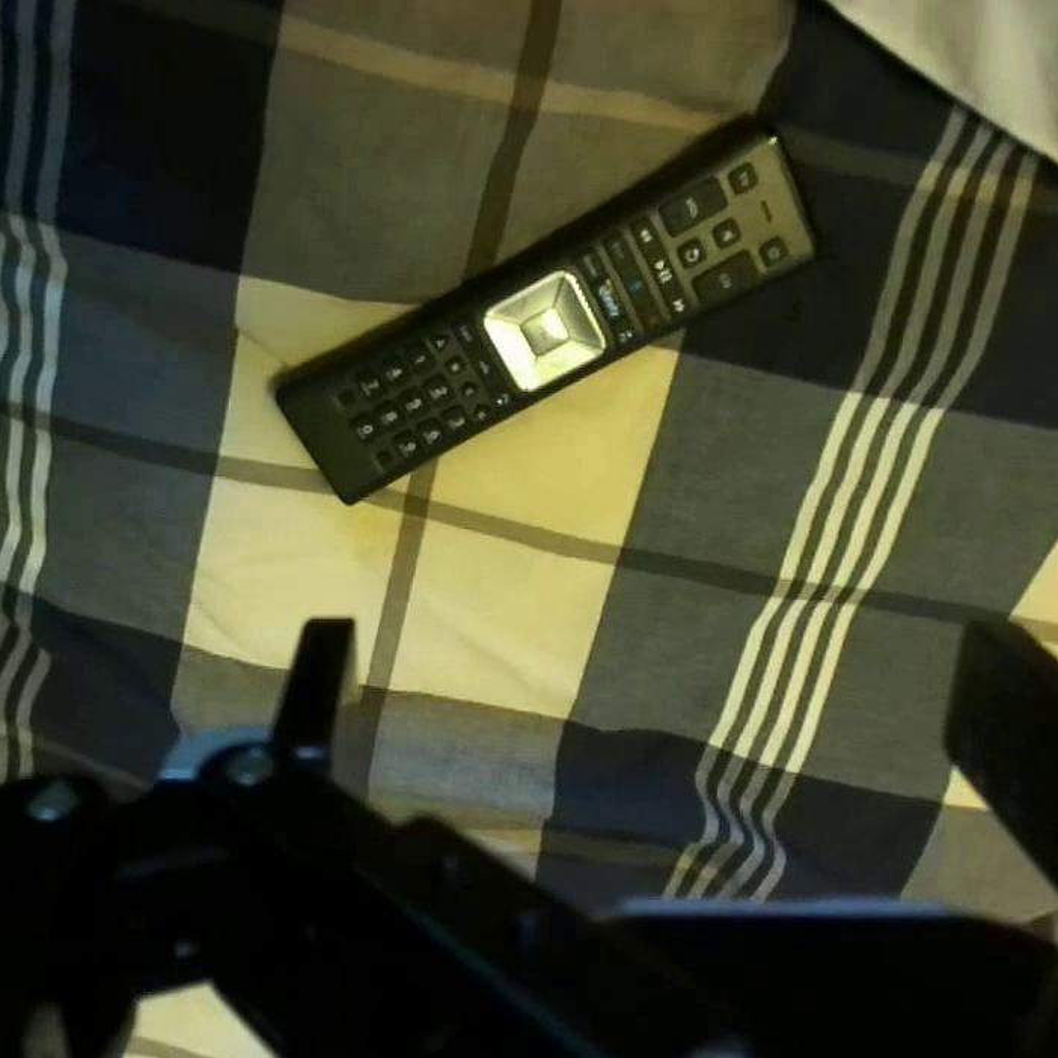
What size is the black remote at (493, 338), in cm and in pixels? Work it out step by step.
Real size: about 18.5 cm
Endpoints: (302, 441), (791, 179)
Size in pixels = sqrt((791 - 302)^2 + (441 - 179)^2) = 555 px
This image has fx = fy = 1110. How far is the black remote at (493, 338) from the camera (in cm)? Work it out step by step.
Distance = focal length * real size / size in pixels = 1110 * 18.5 / 555 = 37.0 cm
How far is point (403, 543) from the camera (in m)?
0.421
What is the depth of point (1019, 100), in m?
0.336
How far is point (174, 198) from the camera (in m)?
0.362
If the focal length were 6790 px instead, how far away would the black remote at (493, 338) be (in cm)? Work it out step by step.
Distance = focal length * real size / size in pixels = 6790 * 18.5 / 555 = 226.3 cm
